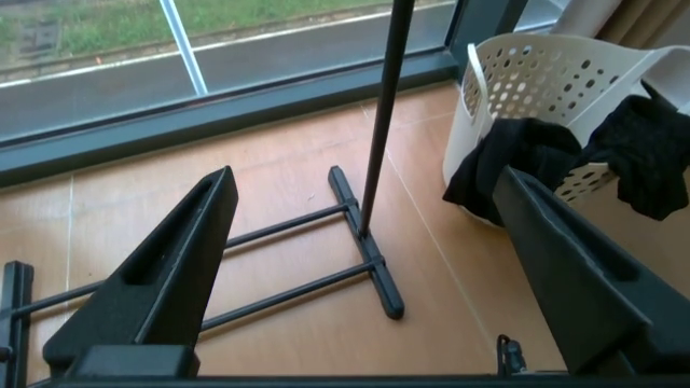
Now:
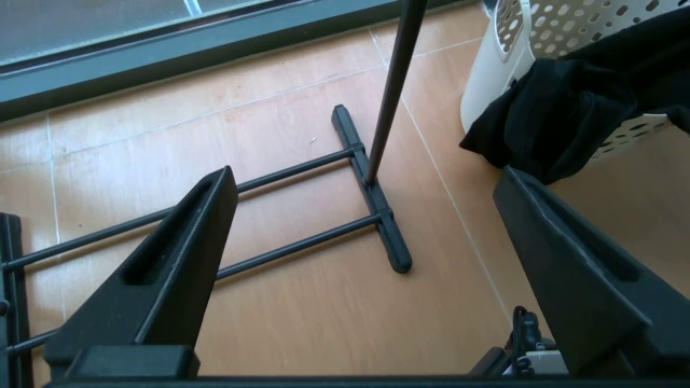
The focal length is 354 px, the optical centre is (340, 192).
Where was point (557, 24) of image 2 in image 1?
[518, 98]
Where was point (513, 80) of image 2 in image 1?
[480, 139]
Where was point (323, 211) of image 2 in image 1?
[320, 261]
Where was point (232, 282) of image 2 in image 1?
[231, 329]
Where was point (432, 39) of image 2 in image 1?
[415, 112]
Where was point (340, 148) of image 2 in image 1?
[335, 203]
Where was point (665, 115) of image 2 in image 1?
[607, 164]
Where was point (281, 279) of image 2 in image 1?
[280, 326]
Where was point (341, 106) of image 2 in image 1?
[336, 167]
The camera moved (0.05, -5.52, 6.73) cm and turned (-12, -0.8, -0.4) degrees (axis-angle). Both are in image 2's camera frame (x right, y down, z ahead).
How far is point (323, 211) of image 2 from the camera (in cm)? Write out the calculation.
Same point in image 1: (320, 261)
Lens distortion: small
With the camera's turn undone = (320, 261) rotated by (12, 0.8, 0.4) degrees = (325, 186)
Shift in y = 186 − 211 = -25 px
Pixels from centre = 186 − 192 = -6 px
Depth = (focal length × move down − pixels from centre × move ahead) ÷ shift = (354 × (-5.52) − (-6) × 6.73) ÷ (-25) = (-1954.08 − (-40.38)) ÷ (-25) = -1913.7 ÷ (-25) = 76.5 cm
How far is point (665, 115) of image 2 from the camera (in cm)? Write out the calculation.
Same point in image 1: (607, 164)
Lens distortion: small
With the camera's turn undone = (607, 164) rotated by (12, 0.8, 0.4) degrees = (626, 88)
Shift in x = 626 − 665 = -39 px
Pixels from centre = 626 − 340 = 286 px
Depth = (focal length × move right − pixels from centre × move ahead) ÷ shift = (354 × 0.05 − 286 × 6.73) ÷ (-39) = (17.7 − 1924.78) ÷ (-39) = -1907.08 ÷ (-39) = 48.9 cm
